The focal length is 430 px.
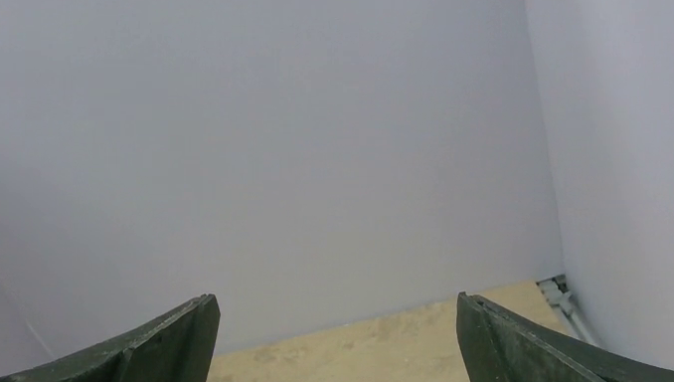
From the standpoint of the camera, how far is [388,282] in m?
0.91

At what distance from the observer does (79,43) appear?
0.73 metres

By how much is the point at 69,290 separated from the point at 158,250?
0.848ft

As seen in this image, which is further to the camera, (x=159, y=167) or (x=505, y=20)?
(x=159, y=167)

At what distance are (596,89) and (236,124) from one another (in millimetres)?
559

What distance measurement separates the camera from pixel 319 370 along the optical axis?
0.84 metres

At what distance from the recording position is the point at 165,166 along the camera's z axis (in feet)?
2.70

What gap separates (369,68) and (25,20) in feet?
1.89

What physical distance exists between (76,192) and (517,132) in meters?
0.85

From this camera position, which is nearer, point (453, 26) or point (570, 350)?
point (570, 350)

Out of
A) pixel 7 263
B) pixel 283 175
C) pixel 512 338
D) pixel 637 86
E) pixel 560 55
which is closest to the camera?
pixel 512 338

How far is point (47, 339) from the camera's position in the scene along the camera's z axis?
1027 millimetres

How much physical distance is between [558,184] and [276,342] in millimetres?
668

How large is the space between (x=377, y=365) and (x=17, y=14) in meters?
0.87

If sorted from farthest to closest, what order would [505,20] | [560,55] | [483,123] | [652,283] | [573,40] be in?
[483,123], [505,20], [560,55], [573,40], [652,283]

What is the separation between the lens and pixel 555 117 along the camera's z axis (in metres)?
0.68

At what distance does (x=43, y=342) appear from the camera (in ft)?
3.38

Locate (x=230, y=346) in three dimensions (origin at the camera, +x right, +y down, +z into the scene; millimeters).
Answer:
(-250, 365, 1001)

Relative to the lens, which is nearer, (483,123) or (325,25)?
(325,25)

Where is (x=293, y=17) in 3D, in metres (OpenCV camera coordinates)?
(-0.069, -0.276, 0.699)

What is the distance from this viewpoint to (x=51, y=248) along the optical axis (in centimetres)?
91.9

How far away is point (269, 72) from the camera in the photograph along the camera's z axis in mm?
738

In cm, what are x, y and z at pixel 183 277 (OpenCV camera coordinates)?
(-33.1, 18.6, 92.8)
